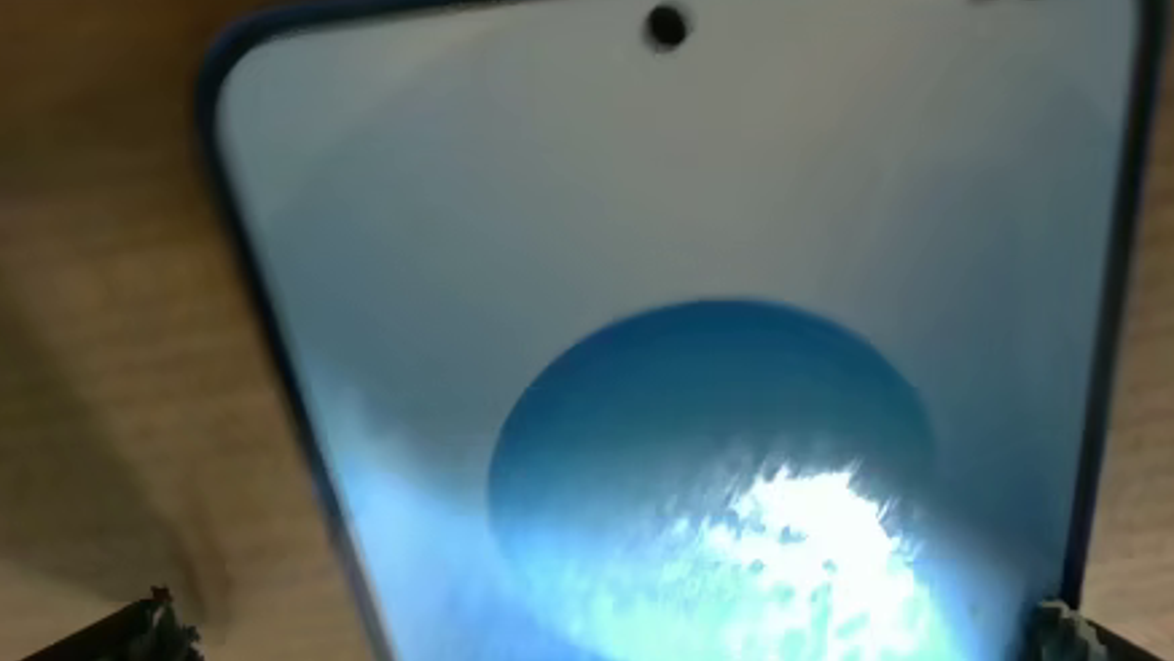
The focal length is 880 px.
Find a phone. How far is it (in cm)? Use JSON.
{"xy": [681, 208], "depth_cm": 7.8}
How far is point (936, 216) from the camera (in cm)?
8.0
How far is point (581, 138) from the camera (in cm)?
7.5
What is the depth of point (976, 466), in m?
0.09
